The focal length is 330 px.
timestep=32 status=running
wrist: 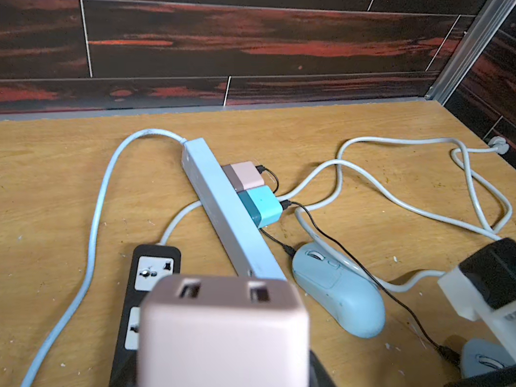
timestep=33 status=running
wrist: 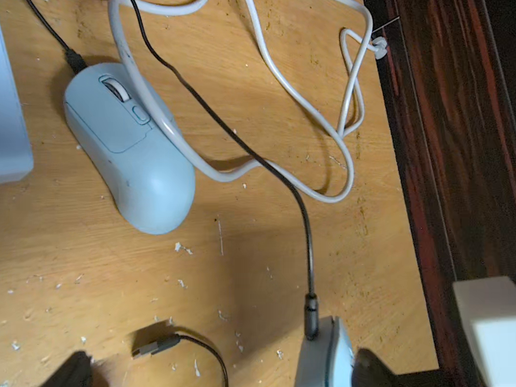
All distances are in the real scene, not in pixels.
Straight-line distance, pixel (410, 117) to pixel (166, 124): 498mm.
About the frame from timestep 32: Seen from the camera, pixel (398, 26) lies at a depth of 606mm.
